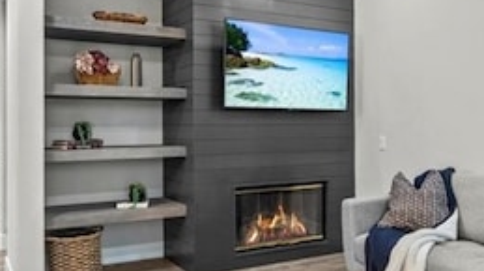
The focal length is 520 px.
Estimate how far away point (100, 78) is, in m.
4.215
